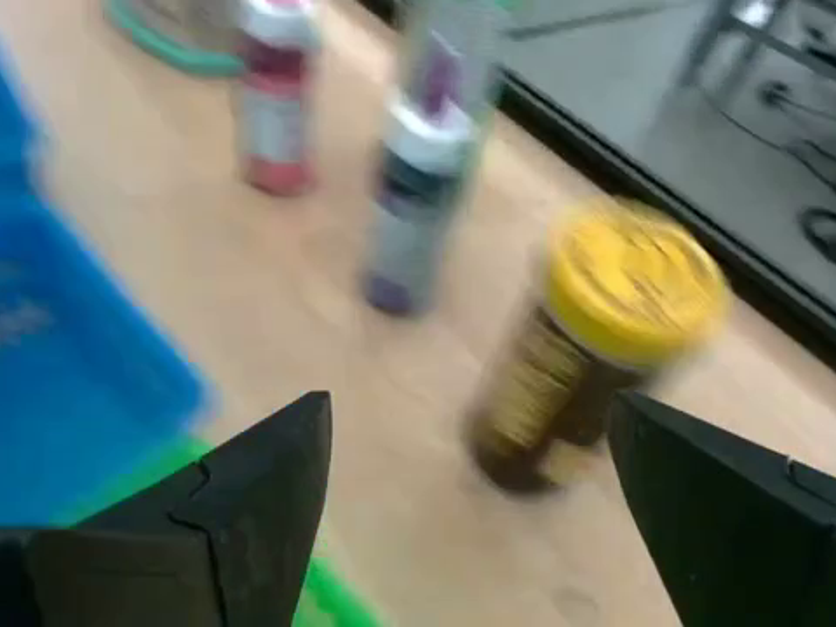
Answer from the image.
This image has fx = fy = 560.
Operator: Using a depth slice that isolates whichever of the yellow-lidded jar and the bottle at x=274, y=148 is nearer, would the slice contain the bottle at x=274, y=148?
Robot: no
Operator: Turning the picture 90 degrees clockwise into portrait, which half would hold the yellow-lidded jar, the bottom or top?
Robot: bottom
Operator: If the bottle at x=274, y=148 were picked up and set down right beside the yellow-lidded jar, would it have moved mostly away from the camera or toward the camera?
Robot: toward the camera
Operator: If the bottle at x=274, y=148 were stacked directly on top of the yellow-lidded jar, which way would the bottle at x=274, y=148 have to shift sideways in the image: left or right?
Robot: right
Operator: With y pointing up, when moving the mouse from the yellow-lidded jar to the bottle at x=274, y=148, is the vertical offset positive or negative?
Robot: positive
